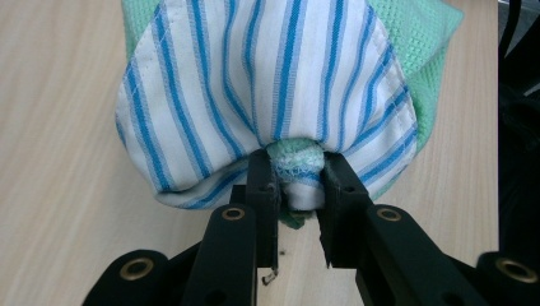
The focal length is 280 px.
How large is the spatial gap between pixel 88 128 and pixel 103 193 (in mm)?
50

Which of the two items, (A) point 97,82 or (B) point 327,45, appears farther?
(A) point 97,82

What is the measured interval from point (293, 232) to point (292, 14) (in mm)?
145

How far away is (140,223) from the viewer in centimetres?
18.3

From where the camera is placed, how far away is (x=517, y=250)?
10.57 inches

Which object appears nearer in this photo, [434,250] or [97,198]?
[434,250]

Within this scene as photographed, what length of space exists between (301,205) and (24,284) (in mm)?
190

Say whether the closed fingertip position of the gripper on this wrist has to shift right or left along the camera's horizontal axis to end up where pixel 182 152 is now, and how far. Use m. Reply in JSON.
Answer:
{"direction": "left", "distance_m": 0.041}

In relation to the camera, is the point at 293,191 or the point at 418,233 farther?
the point at 293,191

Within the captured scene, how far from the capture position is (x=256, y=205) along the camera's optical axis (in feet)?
0.253

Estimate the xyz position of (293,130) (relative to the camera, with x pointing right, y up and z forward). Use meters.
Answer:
(0.008, 0.007, 0.085)

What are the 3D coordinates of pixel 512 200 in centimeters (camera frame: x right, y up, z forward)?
(24.9, -4.9, 27.9)

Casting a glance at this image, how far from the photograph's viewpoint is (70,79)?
0.205m

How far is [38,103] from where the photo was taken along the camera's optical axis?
199 mm

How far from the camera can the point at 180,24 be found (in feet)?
0.296

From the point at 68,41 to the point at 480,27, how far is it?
0.351 m

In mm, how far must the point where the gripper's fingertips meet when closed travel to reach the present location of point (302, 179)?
24

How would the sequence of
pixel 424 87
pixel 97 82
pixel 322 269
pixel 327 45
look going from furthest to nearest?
pixel 97 82 > pixel 322 269 > pixel 424 87 > pixel 327 45

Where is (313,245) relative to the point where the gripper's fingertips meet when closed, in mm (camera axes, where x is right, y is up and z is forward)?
(20, -57, 75)

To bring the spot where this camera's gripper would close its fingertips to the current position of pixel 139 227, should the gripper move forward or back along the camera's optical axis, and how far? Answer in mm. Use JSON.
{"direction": "forward", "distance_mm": 69}

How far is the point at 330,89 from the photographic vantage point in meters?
0.085

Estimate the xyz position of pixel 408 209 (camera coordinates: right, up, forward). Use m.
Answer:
(0.101, -0.042, 0.199)

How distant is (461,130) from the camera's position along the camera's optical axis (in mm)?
219

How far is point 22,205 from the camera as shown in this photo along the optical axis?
180 mm

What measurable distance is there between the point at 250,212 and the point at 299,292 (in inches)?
5.27

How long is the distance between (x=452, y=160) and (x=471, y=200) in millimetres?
33

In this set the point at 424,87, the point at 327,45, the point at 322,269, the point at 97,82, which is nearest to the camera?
the point at 327,45
